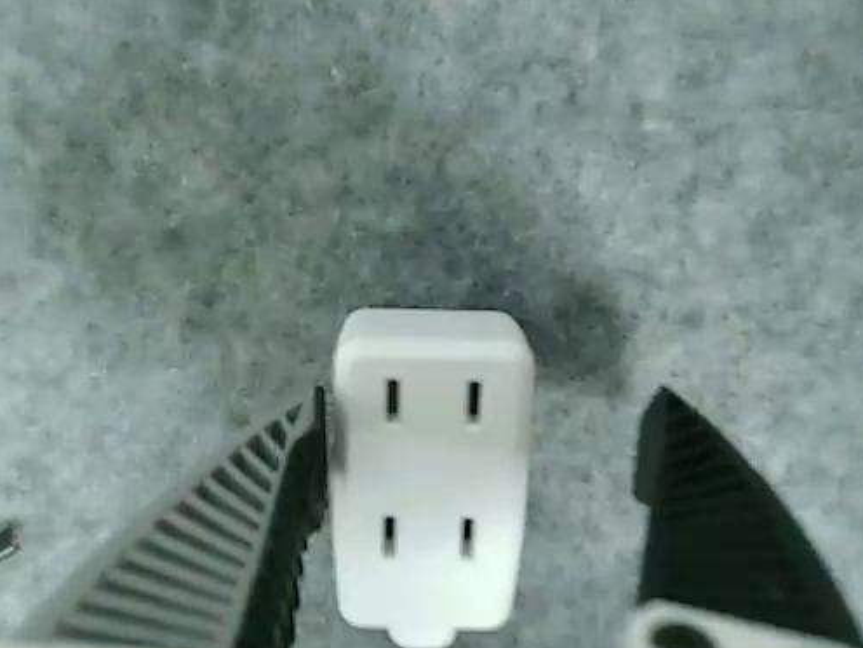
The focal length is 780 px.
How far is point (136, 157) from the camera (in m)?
0.134
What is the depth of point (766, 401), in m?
0.130
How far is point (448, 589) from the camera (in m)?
0.123
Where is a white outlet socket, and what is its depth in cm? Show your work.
Position in the image: (434, 465)
Endpoints: (329, 498), (525, 503)
Span in the image = √((525 - 329)² + (503 - 498)²) = 196 px
Actual span ≈ 3.0 cm
Distance from the camera = focal length · actual span / span in the image = 780 · 3.0 / 196 = 11.9 cm
